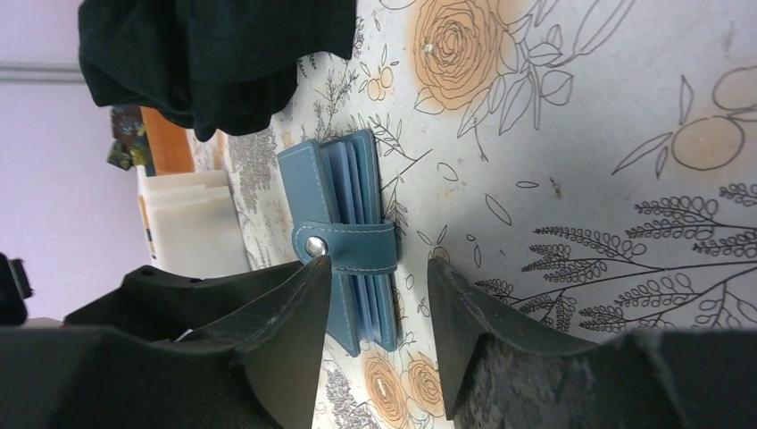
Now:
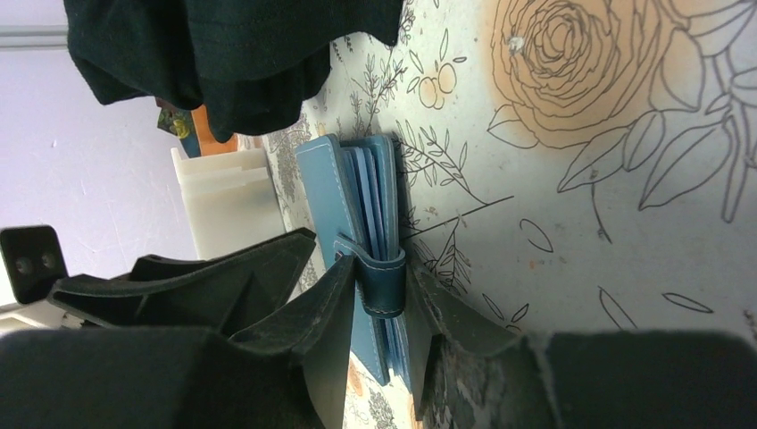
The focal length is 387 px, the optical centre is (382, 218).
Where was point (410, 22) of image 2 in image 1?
[360, 42]
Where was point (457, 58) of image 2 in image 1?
[393, 62]
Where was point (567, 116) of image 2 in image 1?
[458, 88]
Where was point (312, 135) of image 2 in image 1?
[278, 145]
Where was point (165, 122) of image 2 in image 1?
[116, 157]
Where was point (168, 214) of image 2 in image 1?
[113, 249]
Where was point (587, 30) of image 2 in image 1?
[464, 36]
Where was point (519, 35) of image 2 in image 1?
[429, 42]
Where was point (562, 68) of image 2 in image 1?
[454, 59]
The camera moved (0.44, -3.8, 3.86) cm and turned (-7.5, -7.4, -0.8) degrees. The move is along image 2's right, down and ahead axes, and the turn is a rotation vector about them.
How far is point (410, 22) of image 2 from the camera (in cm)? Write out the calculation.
Same point in image 1: (360, 42)
Lens distortion: small
Corrected for the turn = (360, 42) rotated by (7.5, 7.4, 0.8) degrees = (413, -24)
Parallax in y = -24 - 22 = -46 px
Pixels from centre = -24 - 218 = -242 px
Depth = (focal length × move down - pixels from centre × move ahead) / parallax = (387 × (-3.8) - (-242) × 3.86) / (-46) = (-1470.6 - (-934.12)) / (-46) = -536.48 / (-46) = 11.7 cm
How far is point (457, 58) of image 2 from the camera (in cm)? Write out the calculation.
Same point in image 1: (393, 62)
Lens distortion: small
Corrected for the turn = (393, 62) rotated by (7.5, 7.4, 0.8) degrees = (449, -3)
Parallax in y = -3 - 58 = -61 px
Pixels from centre = -3 - 218 = -221 px
Depth = (focal length × move down - pixels from centre × move ahead) / parallax = (387 × (-3.8) - (-221) × 3.86) / (-61) = (-1470.6 - (-853.06)) / (-61) = -617.54 / (-61) = 10.1 cm
